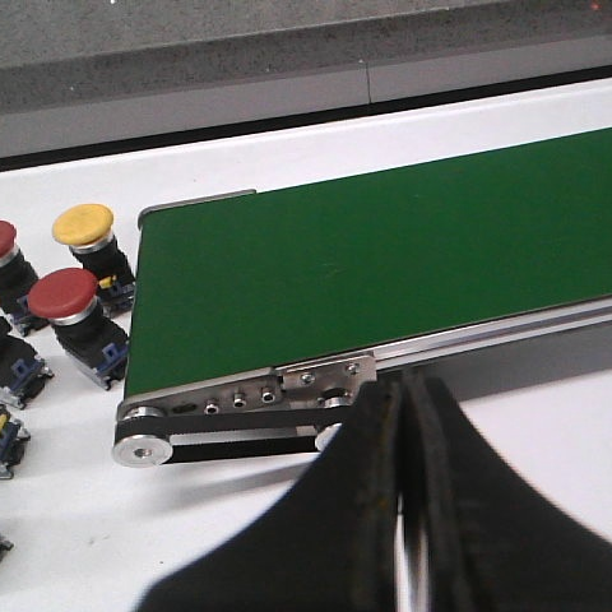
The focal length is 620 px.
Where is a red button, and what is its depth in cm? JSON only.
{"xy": [64, 292], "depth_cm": 36.5}
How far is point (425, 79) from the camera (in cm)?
60.0
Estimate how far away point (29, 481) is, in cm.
36.6
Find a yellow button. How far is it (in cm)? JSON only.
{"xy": [84, 223], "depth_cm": 40.8}
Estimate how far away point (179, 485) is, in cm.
35.8
